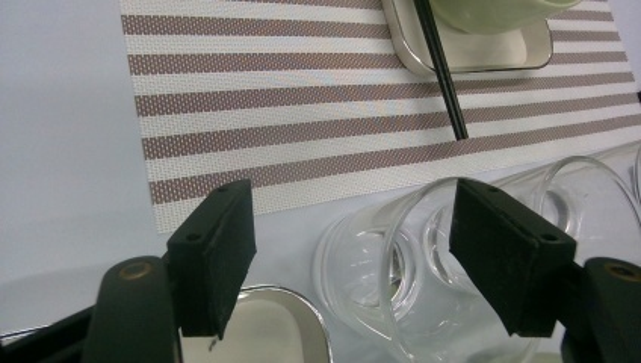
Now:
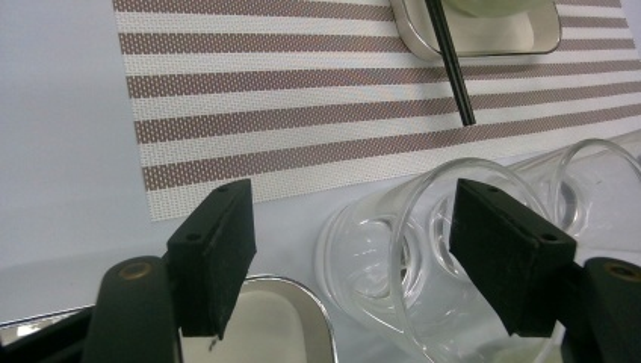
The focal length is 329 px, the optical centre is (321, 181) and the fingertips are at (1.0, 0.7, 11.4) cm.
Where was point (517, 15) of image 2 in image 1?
[510, 32]
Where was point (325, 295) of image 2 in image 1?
[322, 304]
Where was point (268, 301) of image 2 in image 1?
[267, 310]
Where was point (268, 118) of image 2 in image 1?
[268, 134]
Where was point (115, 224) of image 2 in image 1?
[122, 236]
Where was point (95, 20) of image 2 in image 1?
[101, 30]
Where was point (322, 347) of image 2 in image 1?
[319, 353]
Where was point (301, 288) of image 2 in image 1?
[298, 297]
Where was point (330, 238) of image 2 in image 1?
[328, 249]
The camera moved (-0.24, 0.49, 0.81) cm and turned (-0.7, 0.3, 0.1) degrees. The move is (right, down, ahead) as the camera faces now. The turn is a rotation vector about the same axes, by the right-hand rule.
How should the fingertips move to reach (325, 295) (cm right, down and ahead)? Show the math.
In image 1: (322, 304)
Lens distortion: small
Without the rotation = (322, 304) rotated by (0.7, -0.3, -0.1) degrees = (320, 299)
Shift in x = 320 − 325 = -5 px, too small to triangulate
Estimated depth ≈ 17.2 cm
Right of the camera = (x − centre x) × depth / focal length = (325 − 321) × 17.2 / 329 = 0.2 cm
Down from the camera = (y − centre y) × depth / focal length = (295 − 181) × 17.2 / 329 = 6.0 cm
From the fingertips = (right, down, depth) − fingertips = (0.2, 6.0, 17.2) − (1.0, 0.7, 11.4) = (-0.8, 5.3, 5.8) cm
Between the fingers? no
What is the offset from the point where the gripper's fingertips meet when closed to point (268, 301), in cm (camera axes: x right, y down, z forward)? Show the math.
In image 1: (267, 310)
Lens distortion: small
Without the rotation = (267, 310) rotated by (0.7, -0.3, -0.1) degrees = (266, 306)
Shift in y = 306 − 301 = 5 px, too small to triangulate
Estimated depth ≈ 15.4 cm
Right of the camera = (x − centre x) × depth / focal length = (268 − 321) × 15.4 / 329 = -2.5 cm
Down from the camera = (y − centre y) × depth / focal length = (301 − 181) × 15.4 / 329 = 5.6 cm
From the fingertips = (right, down, depth) − fingertips = (-2.5, 5.6, 15.4) − (1.0, 0.7, 11.4) = (-3.5, 4.9, 4.0) cm
Between the fingers? no
